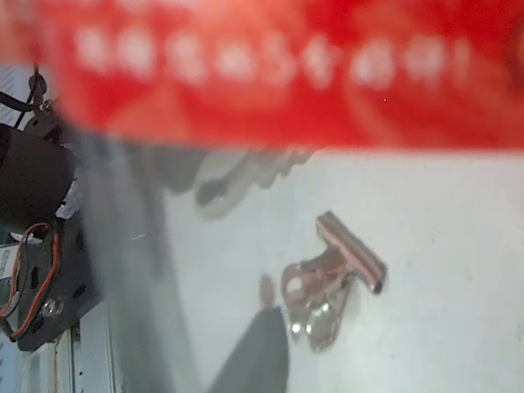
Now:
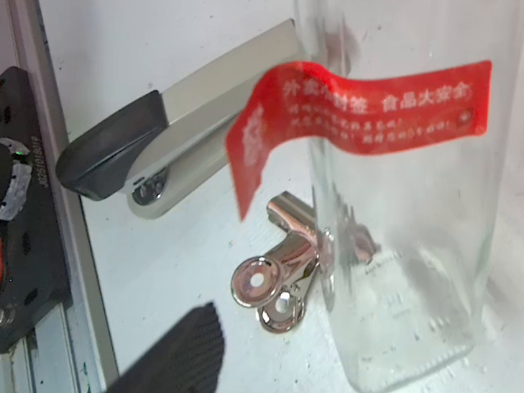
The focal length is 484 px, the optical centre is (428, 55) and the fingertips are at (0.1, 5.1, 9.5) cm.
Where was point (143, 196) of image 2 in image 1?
[203, 197]
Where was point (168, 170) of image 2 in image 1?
[228, 177]
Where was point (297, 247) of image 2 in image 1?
[335, 260]
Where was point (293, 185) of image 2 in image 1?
[336, 205]
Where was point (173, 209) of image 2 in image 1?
[230, 212]
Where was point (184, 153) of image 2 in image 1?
[240, 164]
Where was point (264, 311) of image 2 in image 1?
[306, 322]
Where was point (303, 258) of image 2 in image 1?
[340, 270]
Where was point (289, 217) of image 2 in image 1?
[331, 233]
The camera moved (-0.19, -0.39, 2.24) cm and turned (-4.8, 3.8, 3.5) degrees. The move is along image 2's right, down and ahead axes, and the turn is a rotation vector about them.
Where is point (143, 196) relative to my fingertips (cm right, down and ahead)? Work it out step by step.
In image 1: (203, 197)
Lens distortion: small, but non-square pixels can throw off triangulation
Estimated depth ≈ 29.7 cm
Right of the camera ≈ -17.5 cm
Down from the camera ≈ 8.0 cm
From the fingertips = (right, down, depth) - fingertips = (-17.5, 8.0, 29.7) - (0.1, 5.1, 9.5) = (-17.6, 2.9, 20.2) cm
Between the fingers? no
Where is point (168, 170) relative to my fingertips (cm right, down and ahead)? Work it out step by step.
In image 1: (228, 177)
Lens distortion: small, but non-square pixels can throw off triangulation
Estimated depth ≈ 29.3 cm
Right of the camera ≈ -15.7 cm
Down from the camera ≈ 6.4 cm
From the fingertips = (right, down, depth) - fingertips = (-15.7, 6.4, 29.3) - (0.1, 5.1, 9.5) = (-15.8, 1.3, 19.8) cm
Between the fingers? no
